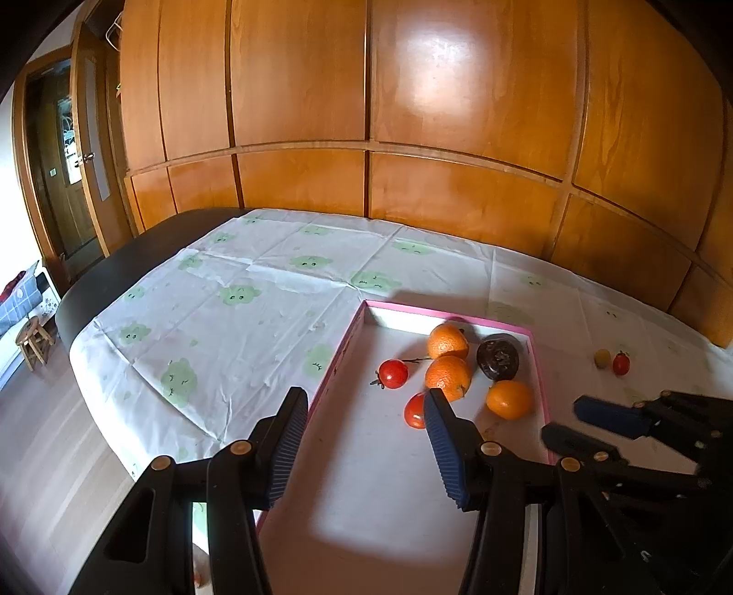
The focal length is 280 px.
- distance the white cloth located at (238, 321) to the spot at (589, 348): 453 mm.
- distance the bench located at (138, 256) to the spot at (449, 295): 647 mm.
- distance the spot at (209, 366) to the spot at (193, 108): 771 mm.
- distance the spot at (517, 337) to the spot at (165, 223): 872 mm.
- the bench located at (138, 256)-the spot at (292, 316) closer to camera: The spot at (292, 316).
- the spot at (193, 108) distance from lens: 515 mm.
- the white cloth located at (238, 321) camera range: 316 mm.
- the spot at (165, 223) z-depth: 629 mm.
